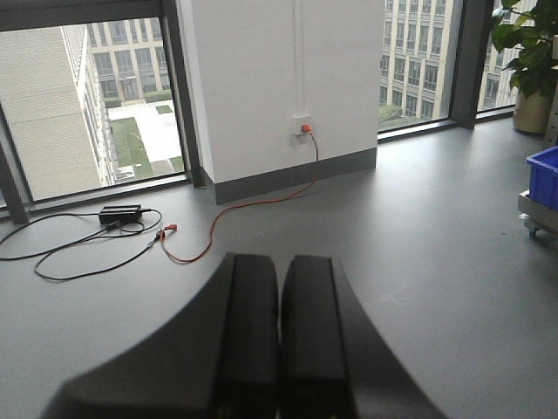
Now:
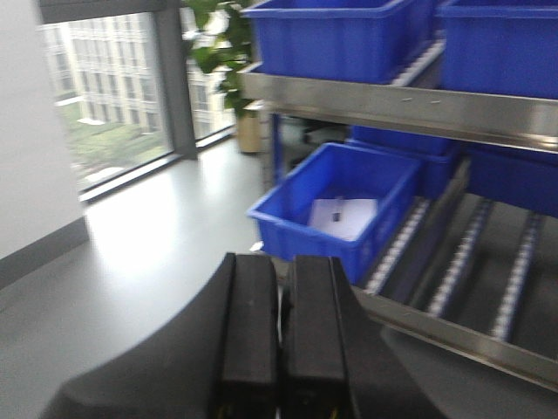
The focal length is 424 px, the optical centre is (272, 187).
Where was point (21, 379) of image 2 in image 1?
[118, 314]
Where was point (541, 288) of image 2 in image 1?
out of view
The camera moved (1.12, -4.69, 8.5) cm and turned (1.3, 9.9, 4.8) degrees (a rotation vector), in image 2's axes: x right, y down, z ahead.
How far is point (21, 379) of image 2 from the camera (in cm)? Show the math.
In image 1: (118, 314)
Lens distortion: small
Corrected for the turn = (118, 314) rotated by (-1.3, -9.9, -4.8) degrees = (40, 352)
Shift in y = 352 − 379 = -27 px
Pixels from centre = 352 − 187 = 165 px
Depth = (focal length × move down − pixels from centre × move ahead) ÷ shift = (424 × (-4.69) − 165 × 8.5) ÷ (-27) = (-1988.56 − 1402.5) ÷ (-27) = -3391.06 ÷ (-27) = 125.6 cm
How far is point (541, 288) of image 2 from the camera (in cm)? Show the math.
In image 1: out of view, so can't triangulate
Depth by eye ≈ 139.4 cm
